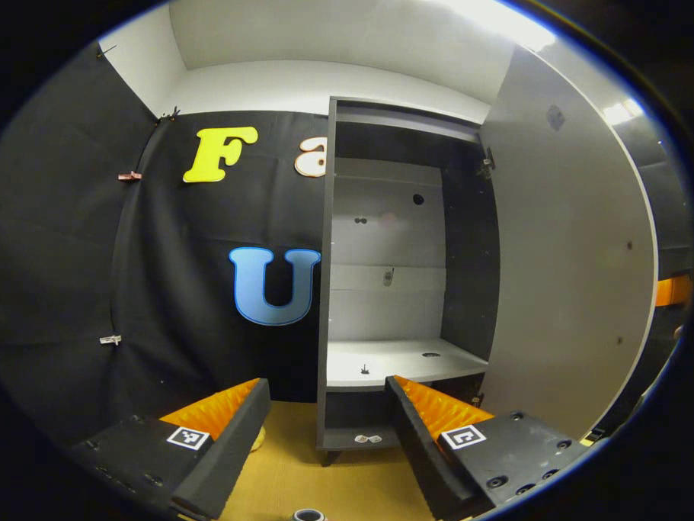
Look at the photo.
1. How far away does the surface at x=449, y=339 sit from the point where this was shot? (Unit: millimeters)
614 mm
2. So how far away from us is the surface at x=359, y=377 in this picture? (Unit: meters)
0.389 m
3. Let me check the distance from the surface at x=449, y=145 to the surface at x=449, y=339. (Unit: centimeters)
58.1 cm
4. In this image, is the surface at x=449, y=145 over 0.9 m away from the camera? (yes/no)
no
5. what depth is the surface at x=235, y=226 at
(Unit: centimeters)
77.1 cm
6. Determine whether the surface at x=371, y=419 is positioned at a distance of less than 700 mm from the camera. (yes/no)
yes
